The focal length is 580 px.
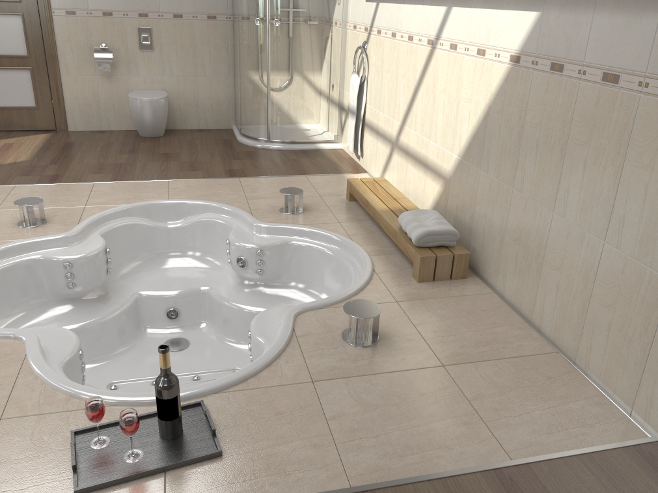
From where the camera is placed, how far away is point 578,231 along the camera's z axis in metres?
2.14

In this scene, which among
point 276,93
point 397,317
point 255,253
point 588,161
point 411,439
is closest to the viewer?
point 411,439

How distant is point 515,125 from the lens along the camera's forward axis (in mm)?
2495

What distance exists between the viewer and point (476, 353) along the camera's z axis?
2241 mm

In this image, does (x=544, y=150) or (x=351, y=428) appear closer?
(x=351, y=428)

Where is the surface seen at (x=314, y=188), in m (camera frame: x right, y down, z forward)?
(-0.11, -0.41, 4.09)

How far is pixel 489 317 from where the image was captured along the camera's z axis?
2500 mm

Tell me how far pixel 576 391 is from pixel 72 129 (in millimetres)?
4987

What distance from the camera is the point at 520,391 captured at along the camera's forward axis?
2.03m

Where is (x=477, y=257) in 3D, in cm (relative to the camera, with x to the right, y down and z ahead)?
(75, 5, 290)

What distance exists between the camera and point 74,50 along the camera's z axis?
5.17 m

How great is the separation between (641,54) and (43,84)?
16.5 feet

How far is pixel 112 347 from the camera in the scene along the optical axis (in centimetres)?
321

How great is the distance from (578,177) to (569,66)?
0.41m

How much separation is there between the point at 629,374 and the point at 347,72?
11.9ft

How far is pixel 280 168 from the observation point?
14.9ft

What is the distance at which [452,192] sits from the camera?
3121 mm

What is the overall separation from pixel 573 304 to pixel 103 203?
2802 millimetres

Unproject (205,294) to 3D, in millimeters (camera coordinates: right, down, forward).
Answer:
(-746, 294, 3501)

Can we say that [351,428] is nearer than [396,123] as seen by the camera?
Yes

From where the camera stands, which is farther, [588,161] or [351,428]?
[588,161]

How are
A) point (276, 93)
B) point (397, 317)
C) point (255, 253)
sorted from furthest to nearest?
point (276, 93) → point (255, 253) → point (397, 317)

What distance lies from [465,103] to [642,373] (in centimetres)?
158
